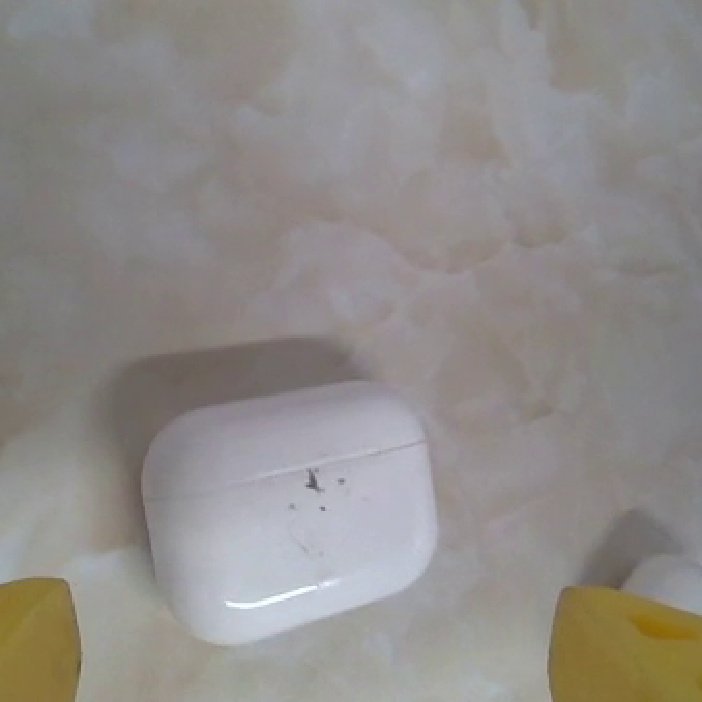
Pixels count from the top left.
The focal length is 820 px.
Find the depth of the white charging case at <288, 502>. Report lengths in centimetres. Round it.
Roughly 15 centimetres.
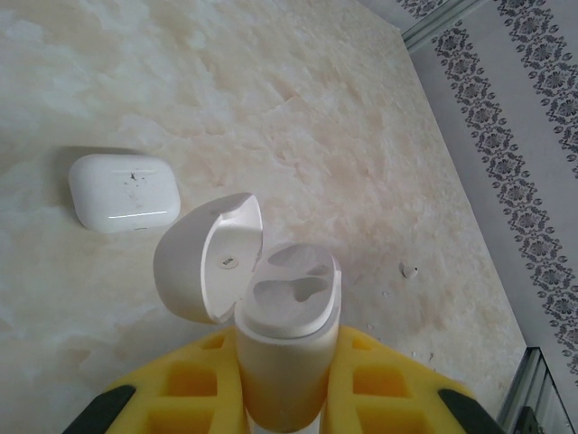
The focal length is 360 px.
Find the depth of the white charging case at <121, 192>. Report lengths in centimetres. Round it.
Roughly 19 centimetres.
